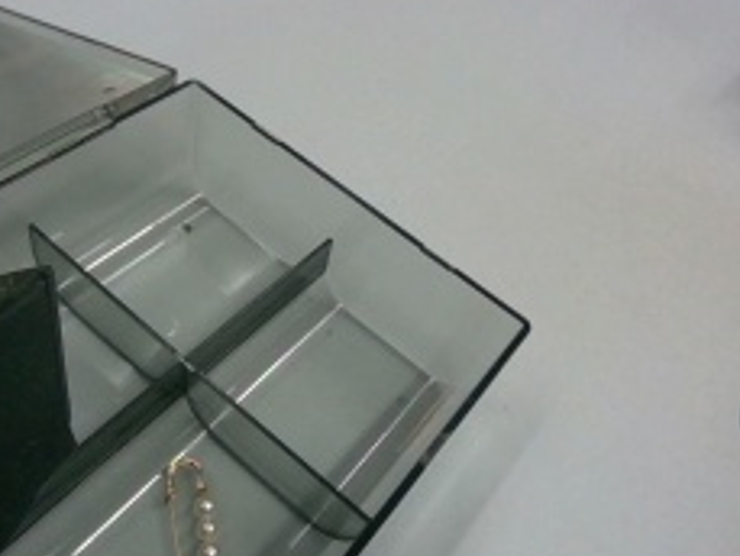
[request] Give a pixel on the box, and its distance along the optical axis in m. If something is missing from the image, reply "skip".
[reply] <366, 366>, 0.214 meters
[request] How far into the scene is point <8, 318>, counting from the camera in m? Just the number.
[reply] 0.071
[request] How far back from the lens is the gold safety pin in m? Just the number. If something is missing from the image, reply "skip".
[reply] 0.171
